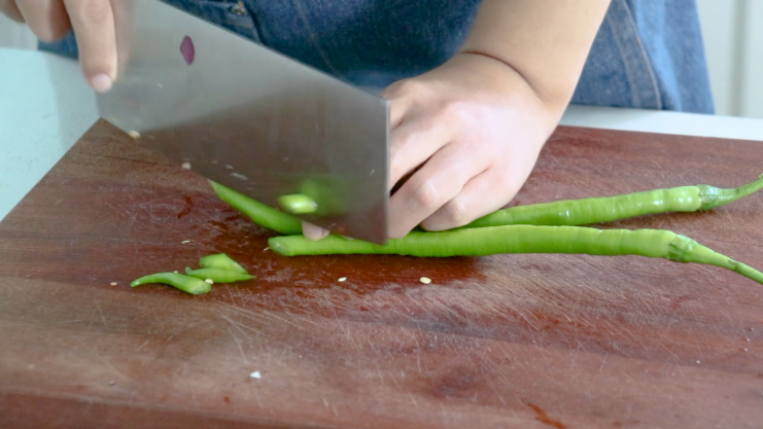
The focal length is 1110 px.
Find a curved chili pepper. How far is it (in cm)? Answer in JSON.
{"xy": [175, 282], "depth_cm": 58.4}
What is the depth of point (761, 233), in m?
0.64
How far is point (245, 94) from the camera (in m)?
0.58
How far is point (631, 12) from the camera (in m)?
0.76
